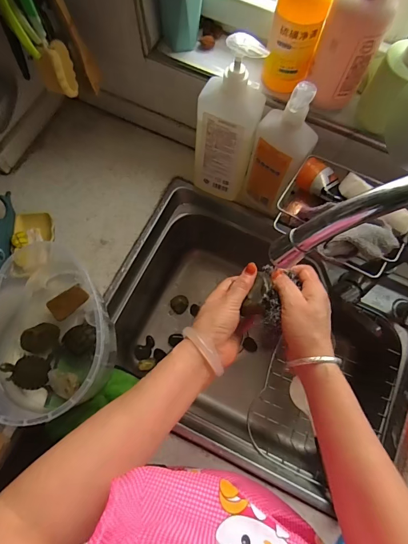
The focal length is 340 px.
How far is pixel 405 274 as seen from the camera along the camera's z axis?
2.242ft

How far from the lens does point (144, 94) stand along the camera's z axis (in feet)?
2.181

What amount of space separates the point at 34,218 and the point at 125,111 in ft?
0.930

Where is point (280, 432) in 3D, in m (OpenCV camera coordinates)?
(0.147, 0.307, 0.644)

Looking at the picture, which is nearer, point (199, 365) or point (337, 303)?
point (199, 365)

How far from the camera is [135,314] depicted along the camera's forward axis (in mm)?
772

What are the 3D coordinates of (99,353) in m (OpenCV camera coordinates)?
(-0.145, 0.112, 0.463)

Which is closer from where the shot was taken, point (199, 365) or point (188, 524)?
point (188, 524)

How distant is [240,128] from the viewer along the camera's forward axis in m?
0.504

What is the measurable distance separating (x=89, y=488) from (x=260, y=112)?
0.509 m

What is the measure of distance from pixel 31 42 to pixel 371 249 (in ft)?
1.832

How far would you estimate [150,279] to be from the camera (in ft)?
2.575

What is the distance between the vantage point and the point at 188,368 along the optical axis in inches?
14.15

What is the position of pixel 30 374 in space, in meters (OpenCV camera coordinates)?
(-0.276, 0.163, 0.532)

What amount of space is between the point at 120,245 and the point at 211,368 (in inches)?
13.96

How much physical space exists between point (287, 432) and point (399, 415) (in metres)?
0.198

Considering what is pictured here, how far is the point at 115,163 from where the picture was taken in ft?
2.328

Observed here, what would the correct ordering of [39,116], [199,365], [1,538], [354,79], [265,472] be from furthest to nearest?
[39,116]
[265,472]
[354,79]
[199,365]
[1,538]

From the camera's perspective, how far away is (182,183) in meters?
0.679

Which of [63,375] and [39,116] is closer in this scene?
[63,375]

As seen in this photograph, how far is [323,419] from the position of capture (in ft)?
1.128

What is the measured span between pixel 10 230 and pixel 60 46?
317 mm

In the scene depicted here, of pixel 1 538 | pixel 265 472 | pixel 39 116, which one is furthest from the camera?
pixel 39 116
